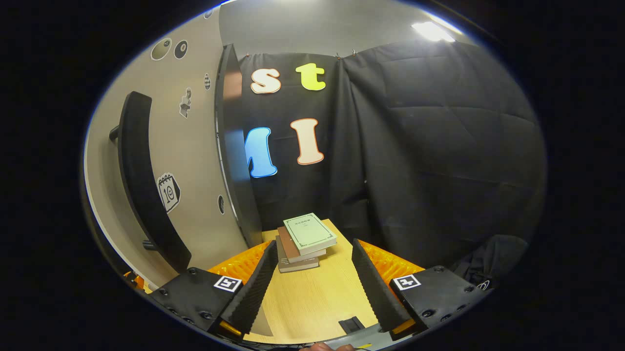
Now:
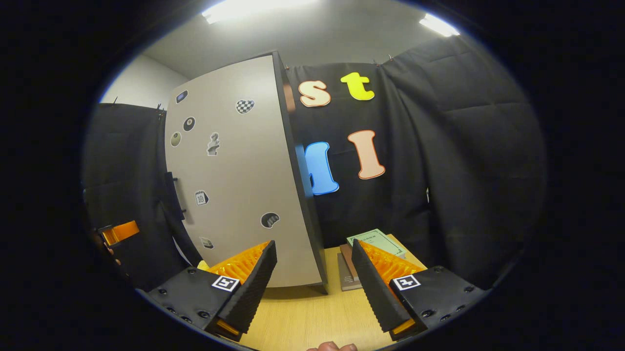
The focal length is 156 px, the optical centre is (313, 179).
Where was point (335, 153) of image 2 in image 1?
[275, 139]
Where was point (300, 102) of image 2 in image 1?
[249, 88]
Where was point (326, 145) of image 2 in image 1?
[268, 130]
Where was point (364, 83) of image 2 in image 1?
[318, 74]
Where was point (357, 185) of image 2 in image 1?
[295, 171]
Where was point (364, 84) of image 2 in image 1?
[318, 75]
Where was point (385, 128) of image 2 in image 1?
[329, 118]
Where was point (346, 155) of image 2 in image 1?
[286, 141]
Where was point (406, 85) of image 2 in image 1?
[361, 80]
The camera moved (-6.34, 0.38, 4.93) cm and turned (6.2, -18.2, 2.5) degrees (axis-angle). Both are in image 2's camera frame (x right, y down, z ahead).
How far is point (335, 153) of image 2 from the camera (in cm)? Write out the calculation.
Same point in image 1: (275, 139)
Lens distortion: too large to triangulate
Depth by eye ≈ 84.0 cm
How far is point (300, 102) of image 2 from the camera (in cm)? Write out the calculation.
Same point in image 1: (249, 88)
Lens distortion: too large to triangulate
Depth by eye ≈ 80.4 cm
